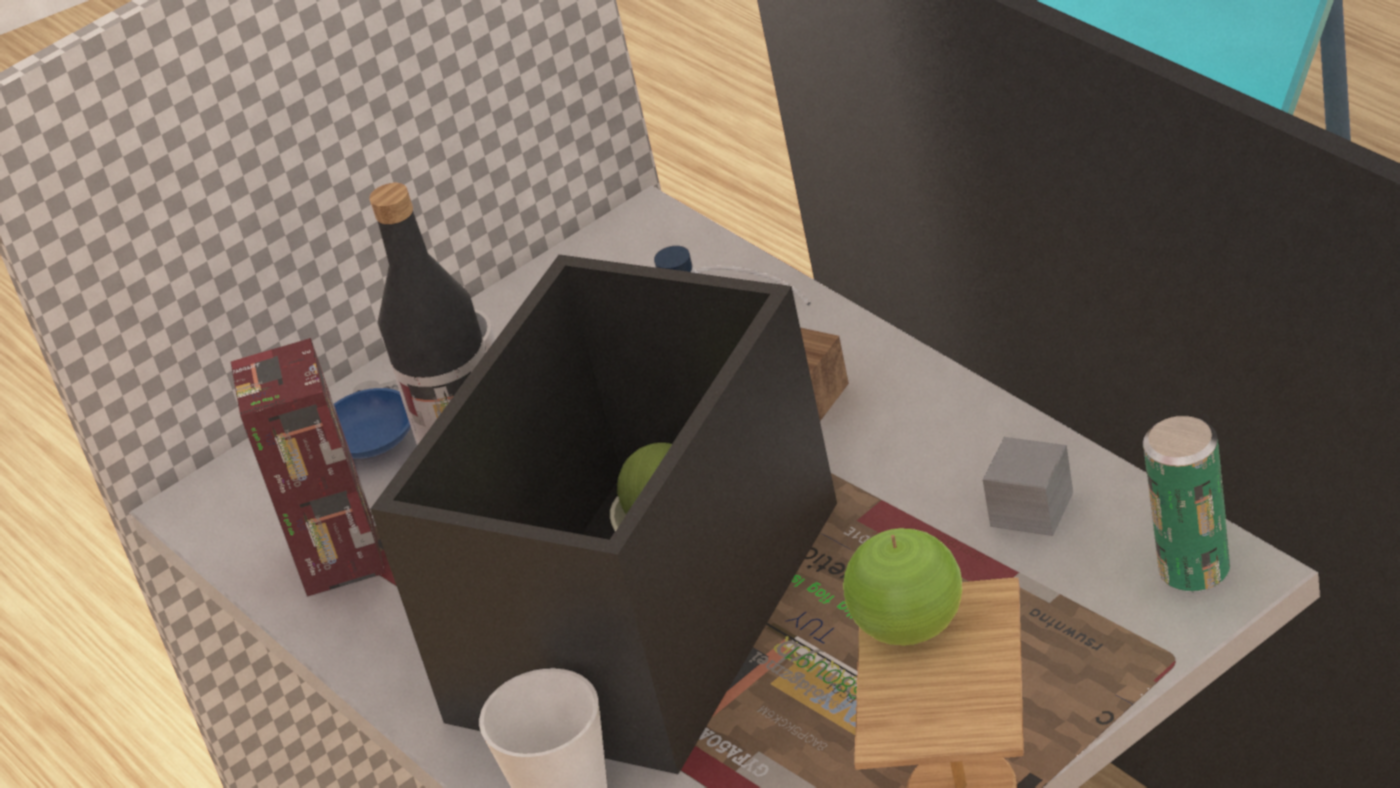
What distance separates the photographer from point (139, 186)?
7.862 ft

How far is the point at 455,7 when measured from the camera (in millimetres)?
2525

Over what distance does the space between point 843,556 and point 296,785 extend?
71.9 cm

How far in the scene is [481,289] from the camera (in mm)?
2674

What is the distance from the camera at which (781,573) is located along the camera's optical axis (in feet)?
7.48

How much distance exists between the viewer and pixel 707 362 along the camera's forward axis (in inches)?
90.53

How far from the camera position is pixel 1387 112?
376.0 centimetres

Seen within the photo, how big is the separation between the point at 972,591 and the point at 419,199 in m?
0.74

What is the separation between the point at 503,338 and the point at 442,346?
96 millimetres

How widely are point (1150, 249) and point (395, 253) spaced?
62.9 centimetres

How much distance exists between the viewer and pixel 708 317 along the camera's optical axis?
226.6 cm

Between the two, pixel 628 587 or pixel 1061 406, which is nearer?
pixel 628 587

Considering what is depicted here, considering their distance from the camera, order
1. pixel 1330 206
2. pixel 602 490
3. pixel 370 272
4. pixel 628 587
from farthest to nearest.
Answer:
pixel 370 272 > pixel 602 490 > pixel 1330 206 > pixel 628 587

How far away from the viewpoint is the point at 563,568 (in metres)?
2.06

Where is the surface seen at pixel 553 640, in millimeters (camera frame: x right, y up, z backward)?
(-104, -176, -2123)

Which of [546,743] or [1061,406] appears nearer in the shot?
[546,743]

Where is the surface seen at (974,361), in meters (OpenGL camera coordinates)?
(0.257, 0.030, -2.789)

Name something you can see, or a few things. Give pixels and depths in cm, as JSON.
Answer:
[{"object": "bowl", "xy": [372, 421], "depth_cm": 254.7}, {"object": "box", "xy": [307, 466], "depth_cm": 231.4}]
